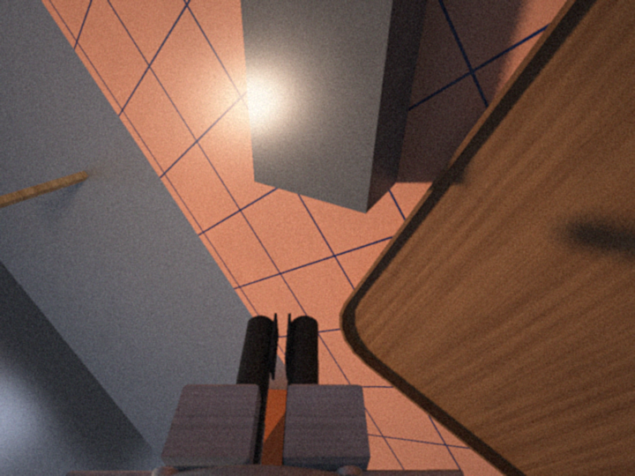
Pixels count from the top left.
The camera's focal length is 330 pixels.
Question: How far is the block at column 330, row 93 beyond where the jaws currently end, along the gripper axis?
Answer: 5.8 cm

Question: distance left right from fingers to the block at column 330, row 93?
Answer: right 1.7 cm

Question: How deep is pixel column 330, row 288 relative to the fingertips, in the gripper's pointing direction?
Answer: 8.7 cm

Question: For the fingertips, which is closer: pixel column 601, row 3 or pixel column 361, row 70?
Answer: pixel column 361, row 70

